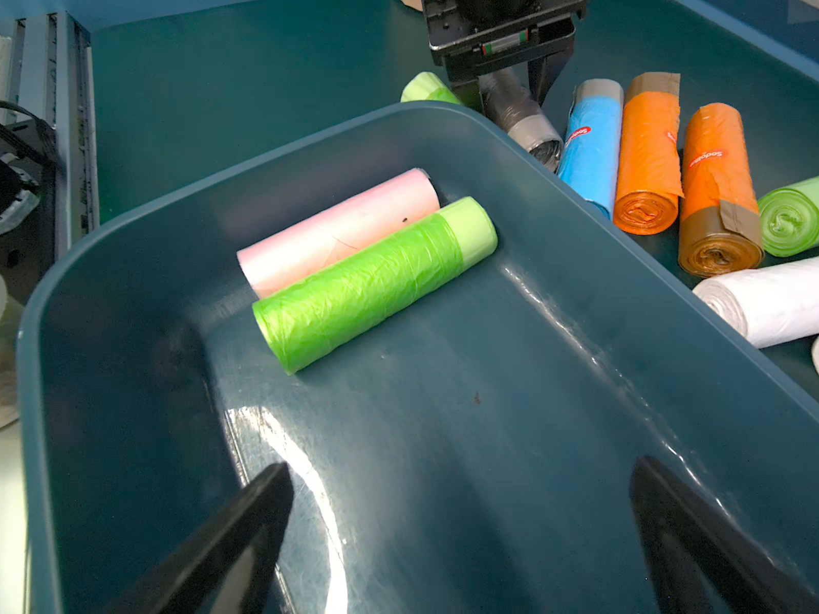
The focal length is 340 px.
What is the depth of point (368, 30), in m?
0.424
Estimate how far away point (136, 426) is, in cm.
15.5
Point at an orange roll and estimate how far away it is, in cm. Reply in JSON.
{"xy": [649, 182], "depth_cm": 25.5}
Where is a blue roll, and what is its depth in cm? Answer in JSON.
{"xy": [588, 169], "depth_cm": 26.1}
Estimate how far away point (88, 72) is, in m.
0.356
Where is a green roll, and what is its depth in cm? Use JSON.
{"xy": [332, 305], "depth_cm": 19.2}
